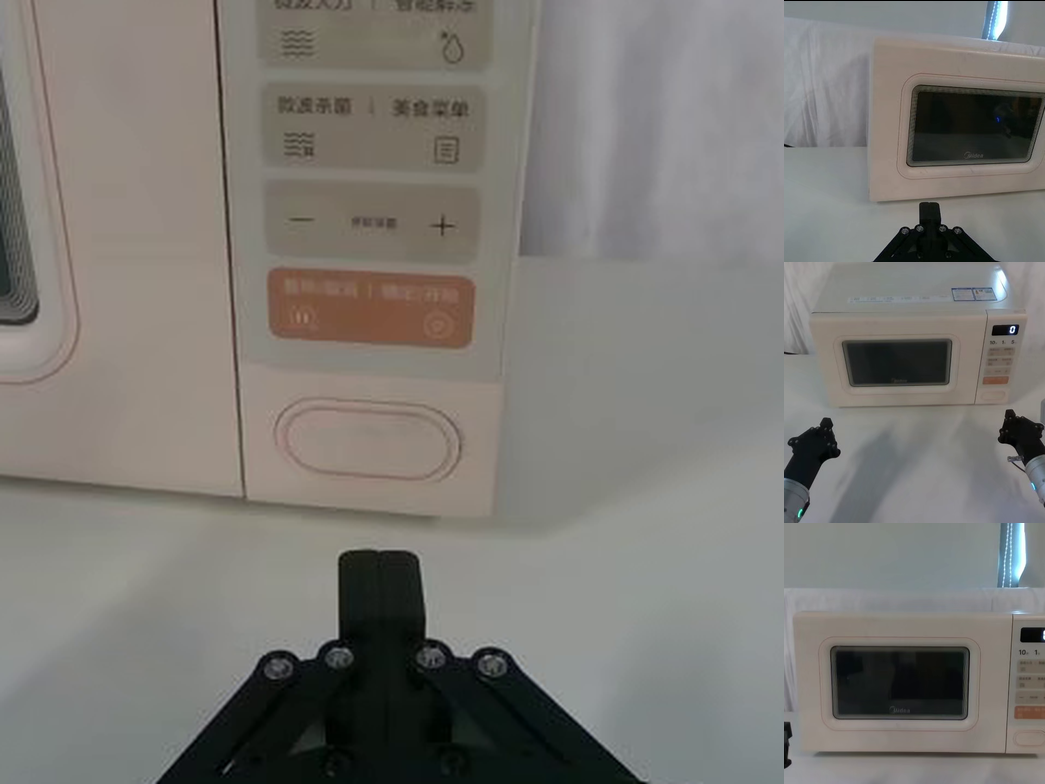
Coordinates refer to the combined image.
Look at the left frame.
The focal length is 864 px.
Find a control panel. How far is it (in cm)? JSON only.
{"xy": [370, 162], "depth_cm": 22.6}
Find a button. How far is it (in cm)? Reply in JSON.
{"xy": [370, 442], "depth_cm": 26.5}
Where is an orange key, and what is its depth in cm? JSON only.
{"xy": [370, 309], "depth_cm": 24.4}
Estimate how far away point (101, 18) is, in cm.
22.1
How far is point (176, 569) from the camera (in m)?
0.272
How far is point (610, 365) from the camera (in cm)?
38.4
